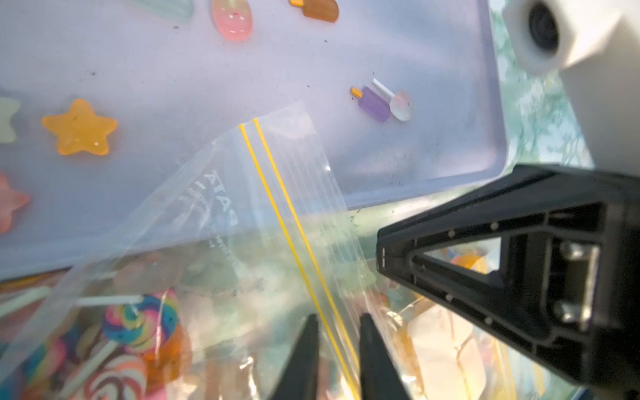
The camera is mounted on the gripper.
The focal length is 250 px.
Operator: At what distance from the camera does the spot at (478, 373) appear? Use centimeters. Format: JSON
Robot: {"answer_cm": 14.9}
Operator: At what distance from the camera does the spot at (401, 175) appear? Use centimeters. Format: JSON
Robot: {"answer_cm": 19.6}
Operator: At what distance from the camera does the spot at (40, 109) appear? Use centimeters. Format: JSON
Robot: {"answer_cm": 10.8}
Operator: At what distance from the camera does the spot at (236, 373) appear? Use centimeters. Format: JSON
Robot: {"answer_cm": 14.3}
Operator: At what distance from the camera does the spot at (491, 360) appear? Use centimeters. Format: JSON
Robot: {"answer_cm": 15.8}
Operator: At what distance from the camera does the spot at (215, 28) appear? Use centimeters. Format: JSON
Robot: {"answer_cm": 13.6}
